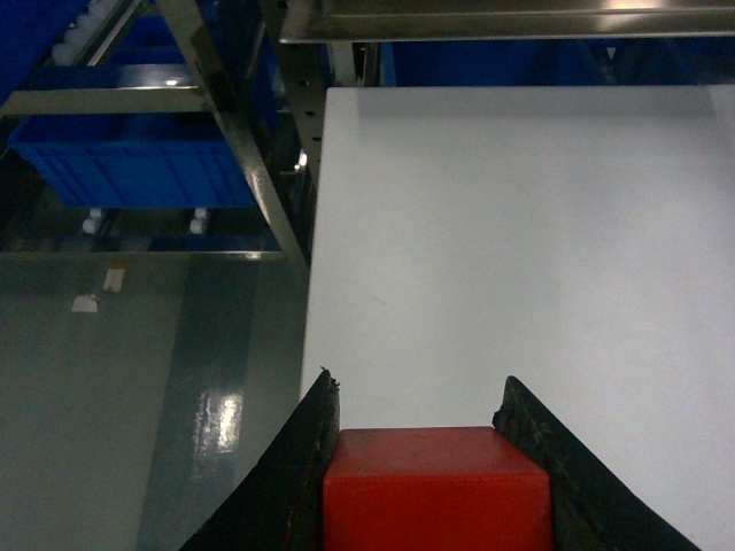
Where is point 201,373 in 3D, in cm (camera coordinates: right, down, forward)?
(-39.7, 18.9, 102.9)

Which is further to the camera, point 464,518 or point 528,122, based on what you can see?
point 528,122

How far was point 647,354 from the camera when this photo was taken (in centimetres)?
31.7

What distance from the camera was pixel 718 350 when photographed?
12.45 inches

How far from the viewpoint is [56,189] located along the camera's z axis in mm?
888

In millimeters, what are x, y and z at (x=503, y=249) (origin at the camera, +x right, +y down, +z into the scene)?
(94, -30, 353)

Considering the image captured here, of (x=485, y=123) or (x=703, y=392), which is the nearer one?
(x=703, y=392)

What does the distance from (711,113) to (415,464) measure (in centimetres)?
46.4

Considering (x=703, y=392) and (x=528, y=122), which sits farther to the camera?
(x=528, y=122)

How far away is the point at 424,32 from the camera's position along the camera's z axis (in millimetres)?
330

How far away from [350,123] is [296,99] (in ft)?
0.603

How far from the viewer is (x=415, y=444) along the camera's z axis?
8.6 centimetres

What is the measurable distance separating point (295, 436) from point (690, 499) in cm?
30.3

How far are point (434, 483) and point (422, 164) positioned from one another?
13.55 inches

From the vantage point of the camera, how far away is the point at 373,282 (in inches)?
13.64

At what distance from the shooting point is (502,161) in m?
0.385

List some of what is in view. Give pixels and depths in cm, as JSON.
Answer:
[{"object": "white tabletop", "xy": [517, 230], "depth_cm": 36.0}, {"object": "magnetic block", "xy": [435, 488], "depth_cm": 6.9}]

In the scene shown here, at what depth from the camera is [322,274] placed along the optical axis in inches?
13.79
